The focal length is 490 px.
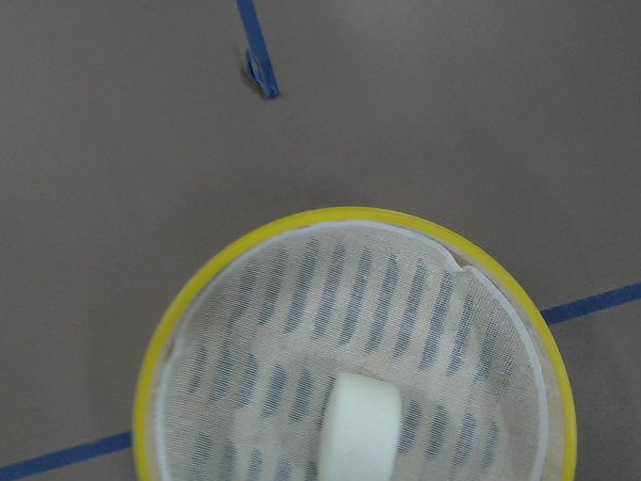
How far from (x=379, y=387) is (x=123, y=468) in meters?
0.19

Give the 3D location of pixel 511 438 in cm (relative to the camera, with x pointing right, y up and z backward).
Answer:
(10.7, -11.2, -27.7)

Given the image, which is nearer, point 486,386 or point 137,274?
point 486,386

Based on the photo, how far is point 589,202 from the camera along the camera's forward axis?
0.34 metres

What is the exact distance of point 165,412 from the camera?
26.8 centimetres

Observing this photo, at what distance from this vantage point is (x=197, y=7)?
1.133 ft

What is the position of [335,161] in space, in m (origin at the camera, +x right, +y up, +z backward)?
(0.010, 0.054, -0.338)

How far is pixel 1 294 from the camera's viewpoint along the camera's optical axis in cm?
33.6

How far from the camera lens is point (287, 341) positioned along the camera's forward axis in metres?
0.28

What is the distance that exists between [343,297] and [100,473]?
206 millimetres

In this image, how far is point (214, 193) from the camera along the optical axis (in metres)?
0.34

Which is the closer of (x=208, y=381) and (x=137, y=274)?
(x=208, y=381)

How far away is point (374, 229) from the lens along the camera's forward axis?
0.27m

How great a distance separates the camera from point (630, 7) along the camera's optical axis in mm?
348

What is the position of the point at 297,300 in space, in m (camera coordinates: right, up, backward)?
(-0.013, -0.034, -0.281)

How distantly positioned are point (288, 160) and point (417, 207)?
0.306ft

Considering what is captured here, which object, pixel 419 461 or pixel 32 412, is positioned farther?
pixel 32 412

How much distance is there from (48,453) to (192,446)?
0.13 meters

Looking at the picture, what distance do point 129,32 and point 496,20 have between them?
256 millimetres

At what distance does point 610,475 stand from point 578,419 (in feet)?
0.14

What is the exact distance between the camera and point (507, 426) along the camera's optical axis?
0.28 m
